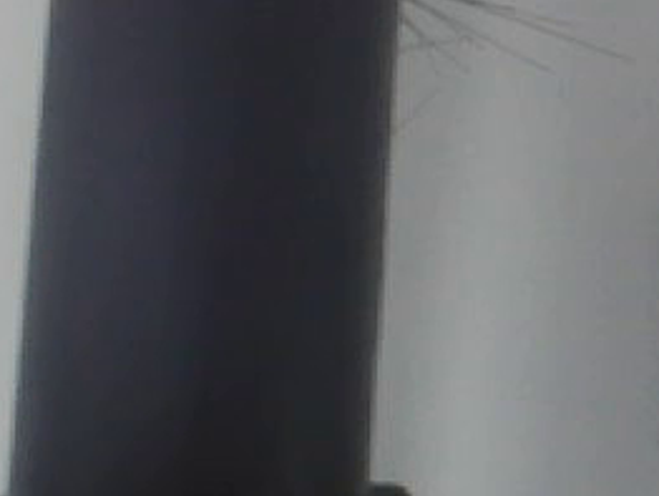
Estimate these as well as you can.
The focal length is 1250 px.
<question>Do you think pixel 16,270 or pixel 237,119 is closer to the camera?
A) pixel 237,119
B) pixel 16,270</question>
<answer>A</answer>
<question>I'd like the distance from the camera to pixel 225,373.
A) 10.6 centimetres
B) 5.4 centimetres</question>
<answer>A</answer>
<question>Let me know the depth of pixel 298,454.
A) 7.6 centimetres
B) 15.3 centimetres
C) 5.4 centimetres
D) 10.8 centimetres</question>
<answer>D</answer>
<question>How far does the camera sit from pixel 127,338?
A) 10.5 centimetres
B) 6.4 centimetres</question>
<answer>A</answer>
<question>Camera-to-pixel 594,338 range?
A) 7.5 centimetres
B) 15.3 centimetres
C) 62.7 centimetres
D) 30.9 centimetres</question>
<answer>D</answer>
